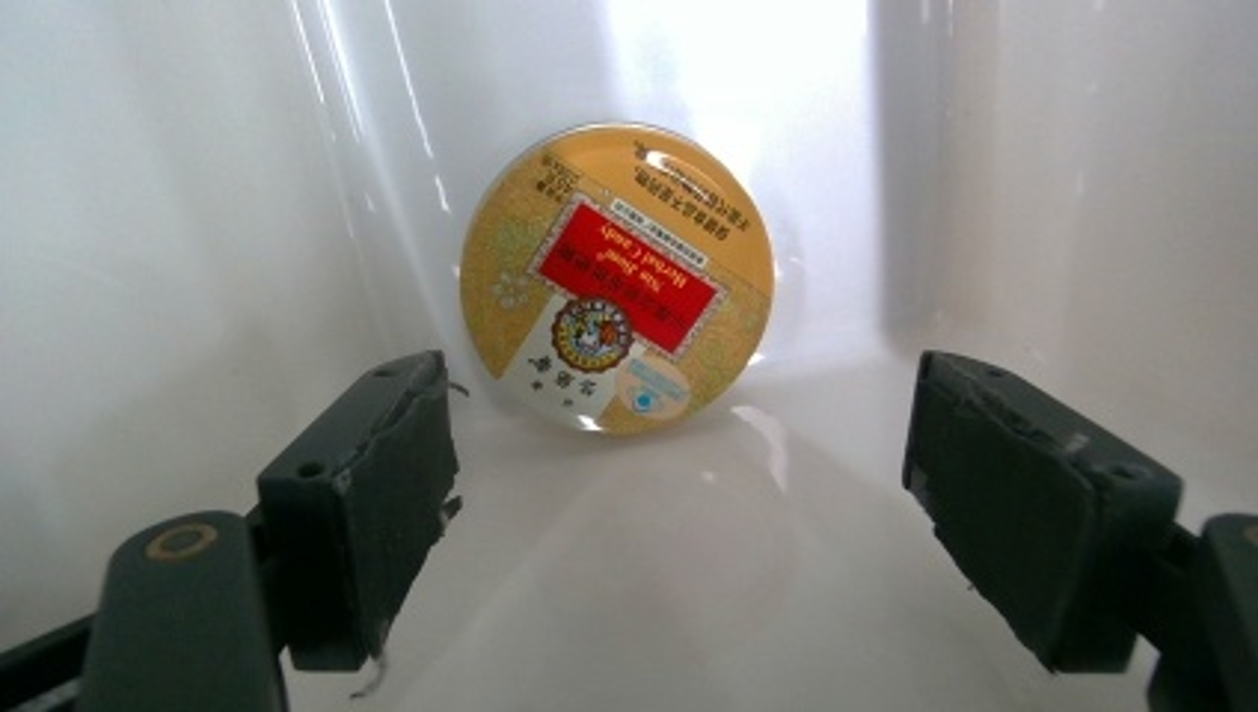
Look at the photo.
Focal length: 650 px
* **required jaw opening for the round yellow tin:** 7 cm.
* **the round yellow tin depth:** 14 cm.
